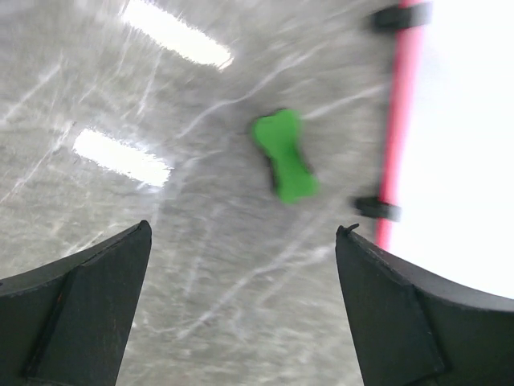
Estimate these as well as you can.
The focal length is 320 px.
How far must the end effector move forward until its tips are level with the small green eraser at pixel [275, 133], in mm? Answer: 107 millimeters
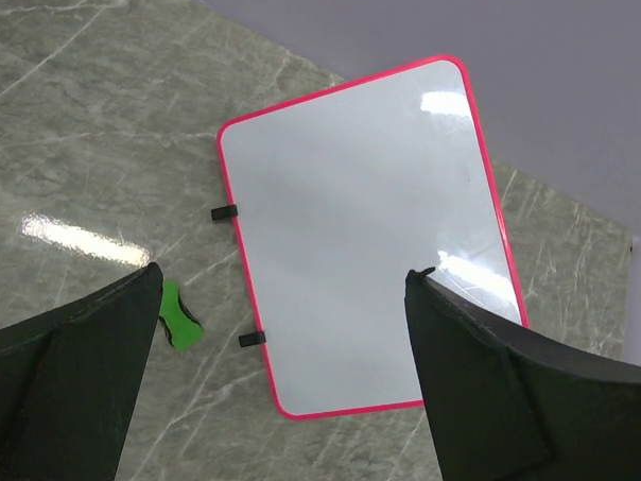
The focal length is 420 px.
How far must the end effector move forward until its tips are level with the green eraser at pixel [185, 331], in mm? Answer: 117 millimeters
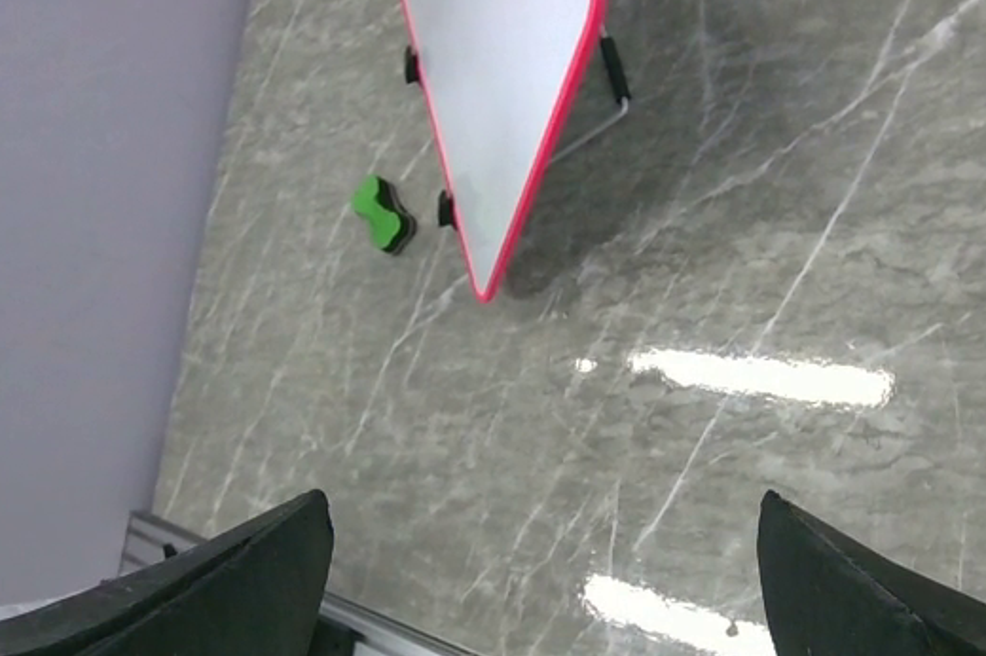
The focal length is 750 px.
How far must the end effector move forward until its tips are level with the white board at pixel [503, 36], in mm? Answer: 363 millimeters
